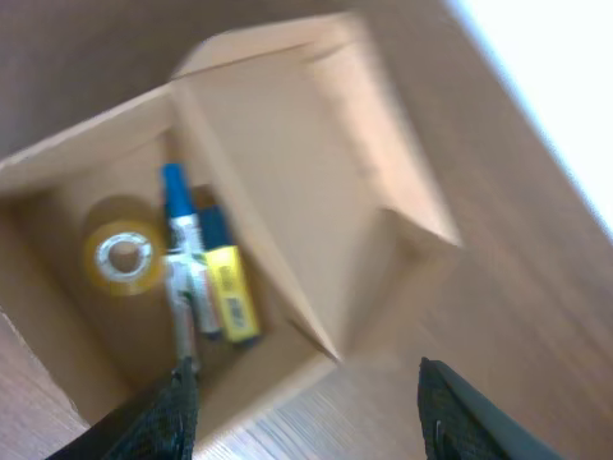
Operator: Which direction, left or right, would the tape roll travel in this view if relocated farther from the gripper on the same side?
A) left
B) right
Robot: A)
Operator: Before grasping, the arm should get the tape roll into the image centre. Should the camera yaw left or right?
A) left
B) right
Robot: A)
